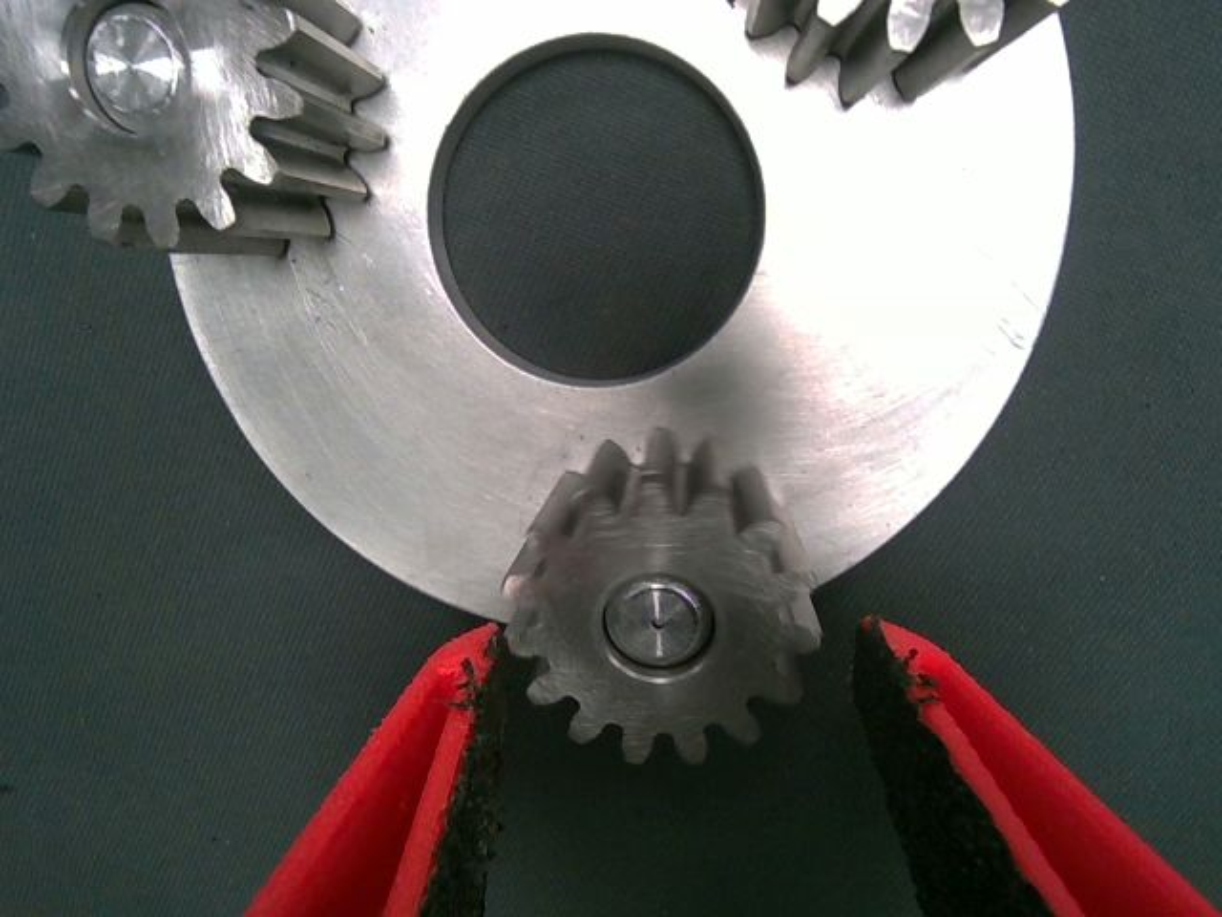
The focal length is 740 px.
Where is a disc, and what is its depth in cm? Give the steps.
Pixel: (863, 367)
Endpoints: (188, 310), (1045, 310)
Size in pixels = 1045 - 188 = 857 px
True size ~ 13.3 cm
Distance = focal length * true size / size in pixels = 740 * 13.3 / 857 = 11.5 cm
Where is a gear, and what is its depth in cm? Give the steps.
Pixel: (659, 583)
Endpoints: (516, 653), (799, 548)
Size in pixels = sqrt((799 - 516)**2 + (653 - 548)**2) = 302 px
True size ~ 3.9 cm
Distance = focal length * true size / size in pixels = 740 * 3.9 / 302 = 9.6 cm
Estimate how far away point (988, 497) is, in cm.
11.9
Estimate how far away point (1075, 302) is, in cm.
11.0
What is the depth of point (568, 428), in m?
0.118
